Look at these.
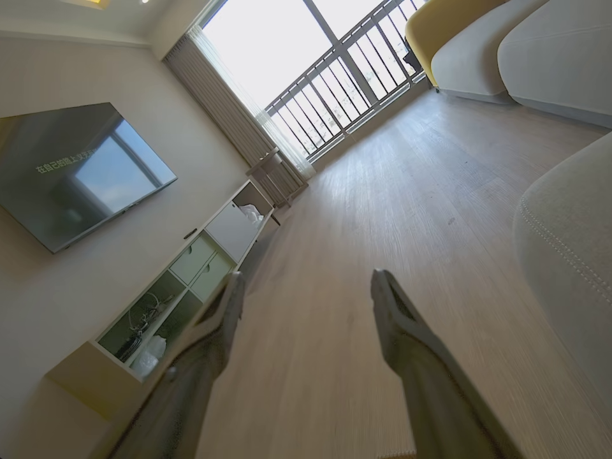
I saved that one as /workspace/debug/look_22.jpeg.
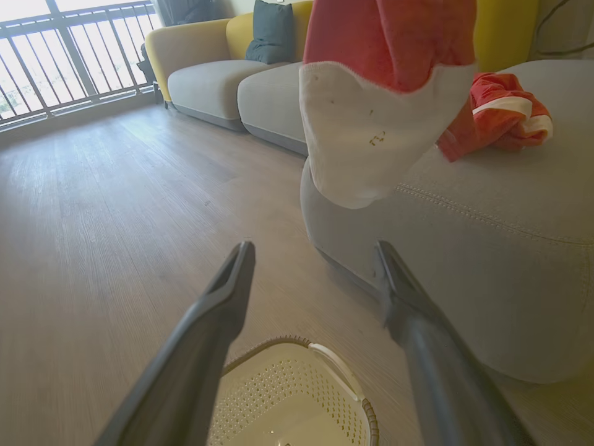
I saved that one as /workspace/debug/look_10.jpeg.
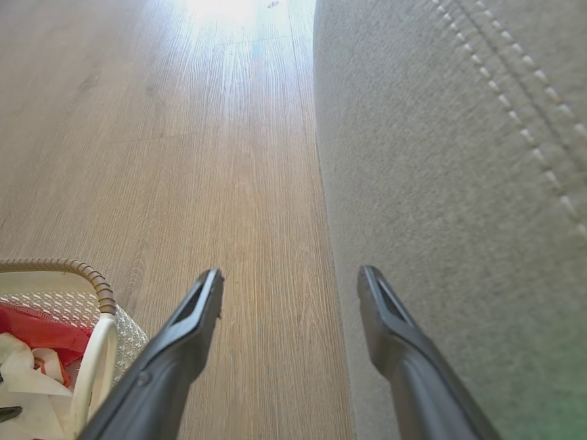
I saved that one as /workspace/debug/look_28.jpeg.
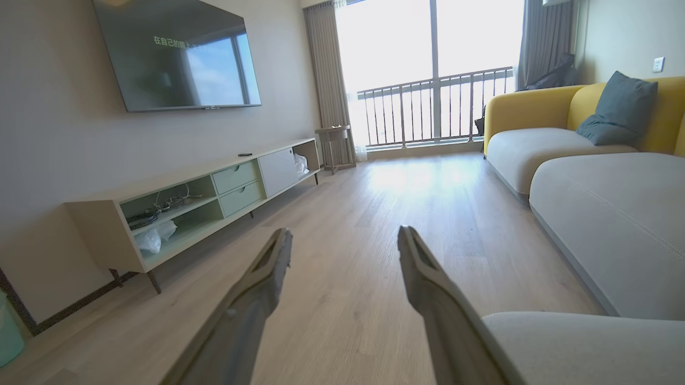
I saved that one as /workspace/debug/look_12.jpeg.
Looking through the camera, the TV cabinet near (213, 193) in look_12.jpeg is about 1.59 m away.
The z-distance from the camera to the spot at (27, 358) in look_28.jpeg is 0.32 m.
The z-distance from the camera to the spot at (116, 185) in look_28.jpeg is 0.57 m.
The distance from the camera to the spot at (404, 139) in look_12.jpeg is 3.59 m.
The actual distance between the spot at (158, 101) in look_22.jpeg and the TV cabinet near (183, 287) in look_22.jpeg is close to 2.10 m.
